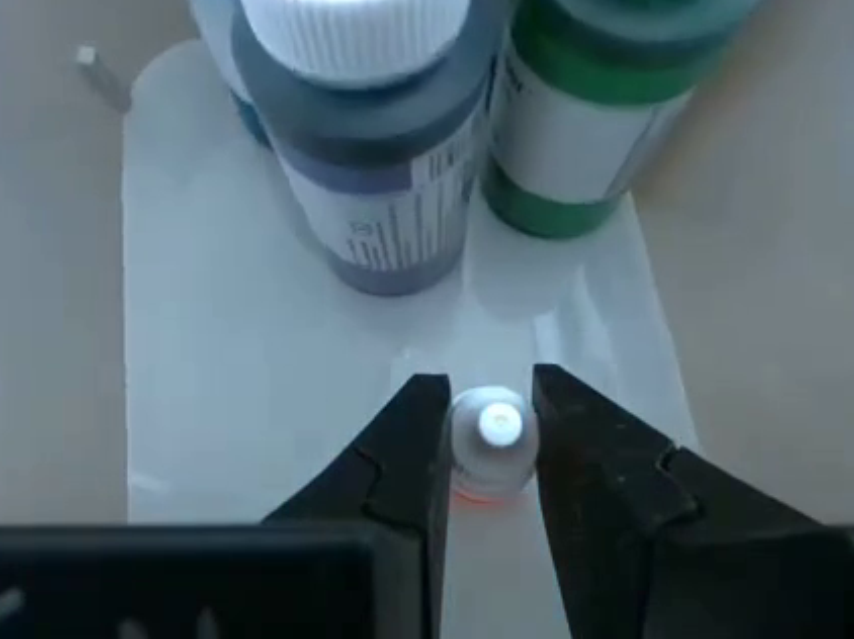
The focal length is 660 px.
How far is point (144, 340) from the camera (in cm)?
15.1
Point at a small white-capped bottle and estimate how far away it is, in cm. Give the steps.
Pixel: (492, 415)
Edge pixels: (494, 387), (494, 500)
Span in the image = 500 - 387 = 113 px
Actual span ~ 1.7 cm
Distance from the camera = focal length * actual span / span in the image = 660 * 1.7 / 113 = 9.9 cm
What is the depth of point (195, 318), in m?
0.153
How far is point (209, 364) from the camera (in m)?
0.150
